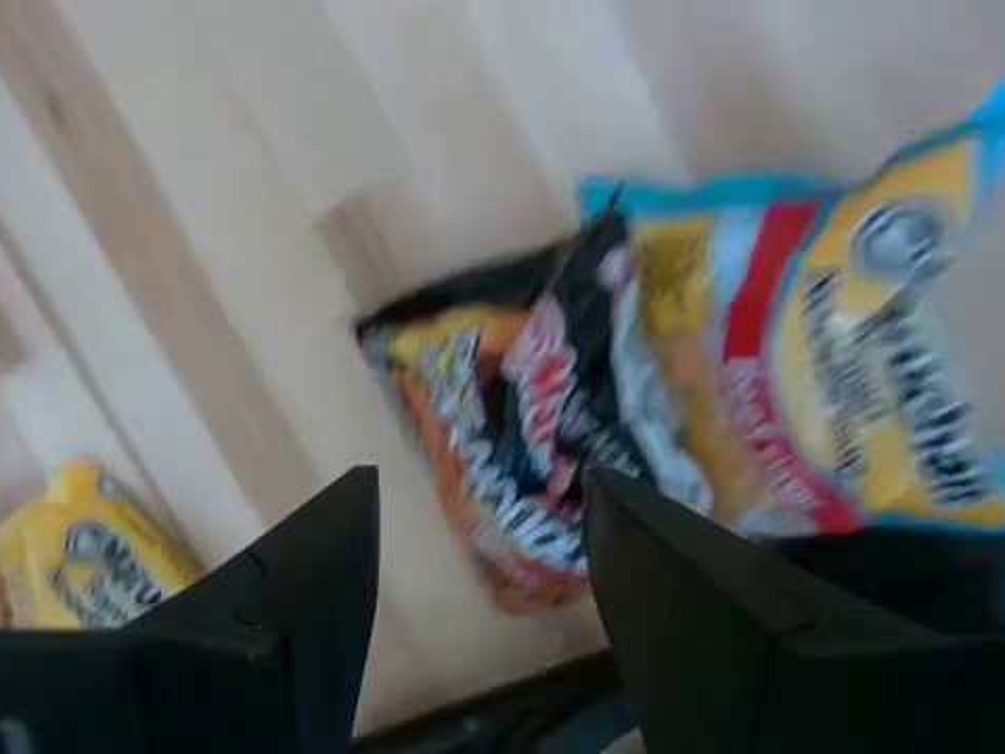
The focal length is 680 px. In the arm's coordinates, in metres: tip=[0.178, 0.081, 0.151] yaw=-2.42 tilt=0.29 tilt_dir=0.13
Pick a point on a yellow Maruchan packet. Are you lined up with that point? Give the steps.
Yellow Maruchan packet: at (74, 566)
Going straight down, the gripper lands at: (535, 386)
Error right in the image ≈ -0.202 m
Error up in the image ≈ -0.099 m
Image right, in the arm's axes = (cos(yaw), sin(yaw)) = (cos(-2.42), sin(-2.42)) = (-0.751, -0.661)
Image up, in the arm's axes = (-sin(yaw), cos(yaw)) = (0.661, -0.751)
Move = error right * image right + error up * image up = -0.202 * (-0.751, -0.661) + (-0.099) * (0.661, -0.751) = (0.086, 0.208) m
Target = tip + move = (0.178, 0.081) + (0.086, 0.208) = (0.264, 0.289) m
Length of the move = sqrt(0.086^2 + 0.208^2) = 0.225 m
Lined up (within 0.02 m)? 0.225 >= 0.02, so no
